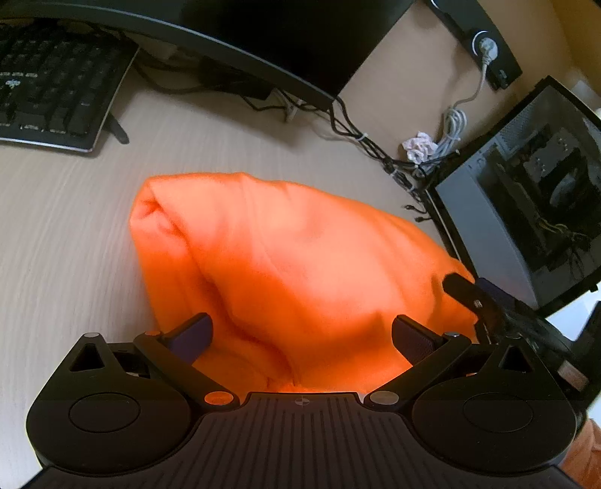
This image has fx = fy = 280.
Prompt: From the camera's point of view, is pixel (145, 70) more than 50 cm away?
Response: no

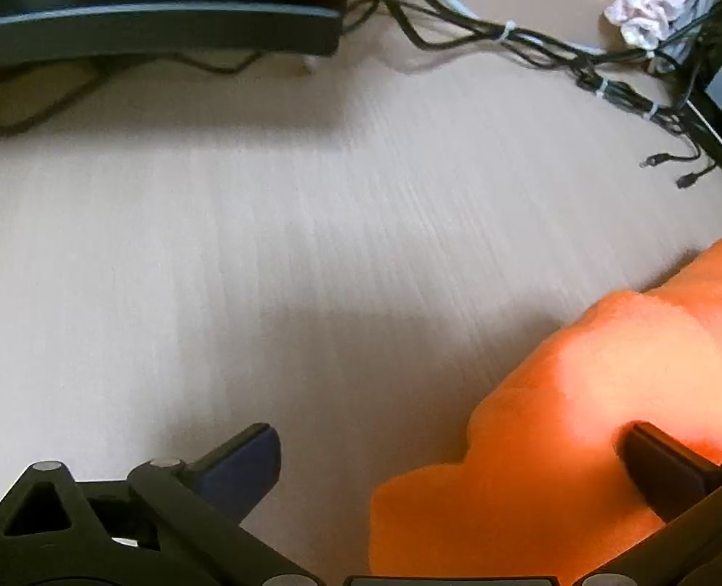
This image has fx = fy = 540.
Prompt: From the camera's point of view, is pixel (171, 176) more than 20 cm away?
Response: yes

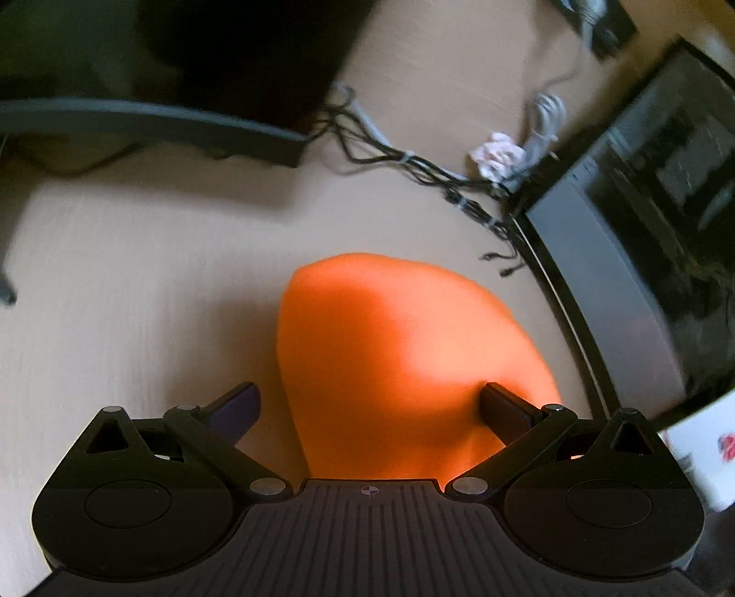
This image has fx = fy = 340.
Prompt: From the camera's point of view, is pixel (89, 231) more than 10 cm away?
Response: yes

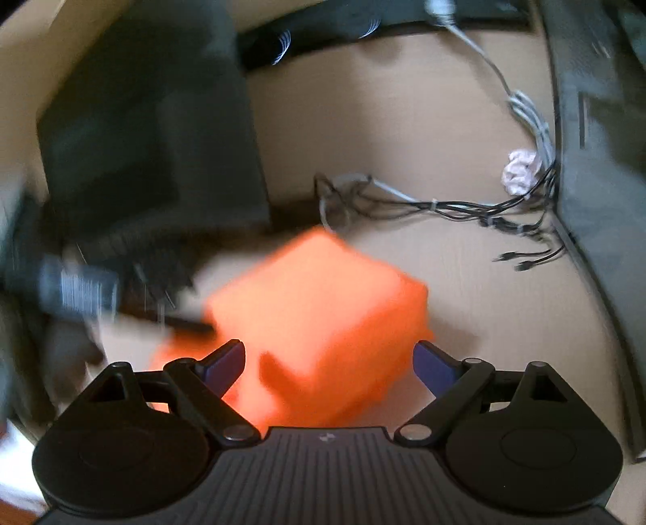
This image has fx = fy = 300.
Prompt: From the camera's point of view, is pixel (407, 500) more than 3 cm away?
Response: yes

